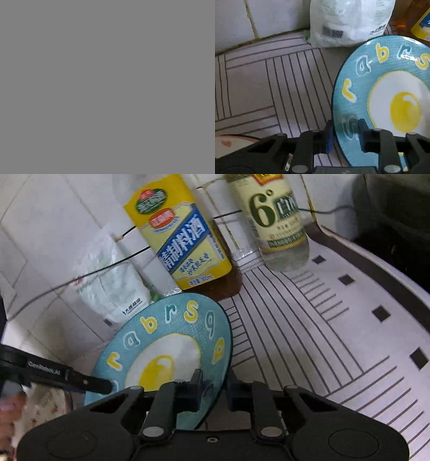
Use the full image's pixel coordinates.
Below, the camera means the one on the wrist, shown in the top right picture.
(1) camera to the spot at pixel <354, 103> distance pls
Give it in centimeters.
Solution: 17.1 cm
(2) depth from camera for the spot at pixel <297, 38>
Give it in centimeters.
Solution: 20.5 cm
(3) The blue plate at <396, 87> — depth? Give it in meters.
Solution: 0.187 m
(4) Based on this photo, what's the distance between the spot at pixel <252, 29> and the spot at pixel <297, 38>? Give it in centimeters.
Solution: 6.3 cm
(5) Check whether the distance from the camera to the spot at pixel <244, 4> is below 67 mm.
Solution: No
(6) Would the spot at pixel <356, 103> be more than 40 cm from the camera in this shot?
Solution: No
